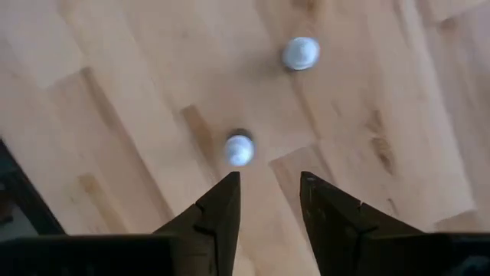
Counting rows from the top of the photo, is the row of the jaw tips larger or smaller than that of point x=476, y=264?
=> Smaller
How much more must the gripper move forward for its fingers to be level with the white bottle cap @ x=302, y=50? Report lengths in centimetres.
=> Approximately 5.0 centimetres
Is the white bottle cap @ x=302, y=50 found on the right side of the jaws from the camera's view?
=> Yes
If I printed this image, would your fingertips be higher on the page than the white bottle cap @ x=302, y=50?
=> No
